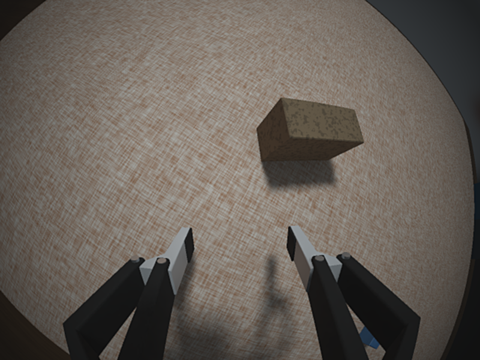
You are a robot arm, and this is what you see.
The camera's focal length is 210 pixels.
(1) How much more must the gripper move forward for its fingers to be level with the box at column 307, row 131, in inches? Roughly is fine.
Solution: about 1 in
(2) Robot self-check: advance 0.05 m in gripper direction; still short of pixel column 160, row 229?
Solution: no
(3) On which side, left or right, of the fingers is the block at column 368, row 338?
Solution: right
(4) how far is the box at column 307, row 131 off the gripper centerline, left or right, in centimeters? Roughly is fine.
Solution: 5 cm to the right
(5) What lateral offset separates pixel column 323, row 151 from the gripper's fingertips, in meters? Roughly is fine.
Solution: 0.08 m to the right
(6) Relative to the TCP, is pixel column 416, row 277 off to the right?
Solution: yes
